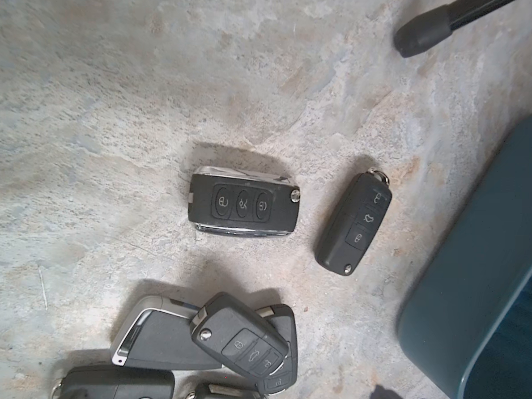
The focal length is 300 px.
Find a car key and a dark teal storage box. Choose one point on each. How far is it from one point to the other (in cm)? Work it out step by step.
Car key: at (360, 210), depth: about 19.0 cm
Dark teal storage box: at (507, 342), depth: about 29.1 cm
Gap across the image: about 21.8 cm
Depth gap = 29.1 - 19.0 = 10.1 cm
Straight-line distance = sqrt(gap across the image^2 + depth gap^2) = sqrt(21.8^2 + 10.1^2) = 24.0 cm
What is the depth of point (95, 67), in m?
0.134
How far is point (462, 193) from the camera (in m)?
0.242
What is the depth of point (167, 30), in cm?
13.9
